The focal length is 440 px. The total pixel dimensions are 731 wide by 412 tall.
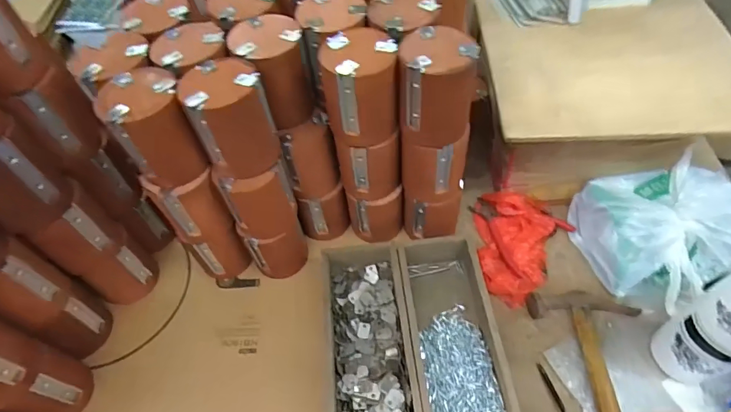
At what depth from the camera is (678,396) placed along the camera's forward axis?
0.529 m

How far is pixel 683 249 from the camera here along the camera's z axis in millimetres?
557

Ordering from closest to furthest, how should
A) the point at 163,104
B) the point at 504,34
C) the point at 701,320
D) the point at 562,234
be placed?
the point at 163,104 < the point at 701,320 < the point at 504,34 < the point at 562,234

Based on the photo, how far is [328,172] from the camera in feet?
1.846

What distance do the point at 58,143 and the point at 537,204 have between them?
2.079 feet

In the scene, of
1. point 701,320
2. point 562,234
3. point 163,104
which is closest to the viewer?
point 163,104

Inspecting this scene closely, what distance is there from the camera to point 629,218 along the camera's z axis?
22.73 inches

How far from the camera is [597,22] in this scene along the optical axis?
0.606 m

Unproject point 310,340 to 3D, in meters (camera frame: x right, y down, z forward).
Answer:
(-0.070, 0.171, 0.565)

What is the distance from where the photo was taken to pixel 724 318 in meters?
0.432

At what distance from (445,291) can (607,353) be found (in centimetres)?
21.7

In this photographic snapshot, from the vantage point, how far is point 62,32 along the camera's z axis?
2.964ft

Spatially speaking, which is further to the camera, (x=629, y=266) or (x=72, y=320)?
(x=629, y=266)

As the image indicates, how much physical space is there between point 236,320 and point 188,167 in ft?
0.744

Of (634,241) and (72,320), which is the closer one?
(72,320)

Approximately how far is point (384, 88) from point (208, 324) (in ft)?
1.282

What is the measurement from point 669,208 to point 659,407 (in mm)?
243

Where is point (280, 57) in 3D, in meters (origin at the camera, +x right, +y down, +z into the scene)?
(-0.088, -0.153, 0.458)

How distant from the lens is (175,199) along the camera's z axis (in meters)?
0.492

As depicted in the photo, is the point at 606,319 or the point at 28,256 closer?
the point at 28,256

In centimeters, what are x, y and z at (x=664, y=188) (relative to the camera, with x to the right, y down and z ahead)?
(40.5, -2.4, 60.2)

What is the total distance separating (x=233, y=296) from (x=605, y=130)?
520 mm

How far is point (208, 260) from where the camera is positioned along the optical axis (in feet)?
1.980
